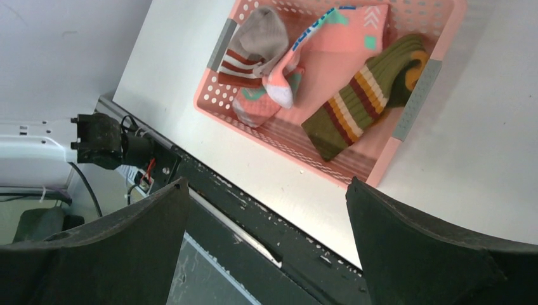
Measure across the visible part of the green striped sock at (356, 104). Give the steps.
Real span ≈ 17.1 cm
Edge pixels: (310, 139), (426, 52)
Apparent span = sqrt((426 - 310)^2 + (139 - 52)^2) = 145 px
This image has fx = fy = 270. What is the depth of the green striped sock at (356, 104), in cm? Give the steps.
Depth = focal length * real span / apparent span = 270 * 17.1 / 145 = 31.8 cm
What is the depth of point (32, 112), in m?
0.665
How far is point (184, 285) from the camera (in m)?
0.472
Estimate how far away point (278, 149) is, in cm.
32.2
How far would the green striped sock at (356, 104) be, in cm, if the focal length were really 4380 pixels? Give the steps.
Depth = focal length * real span / apparent span = 4380 * 17.1 / 145 = 516.5 cm
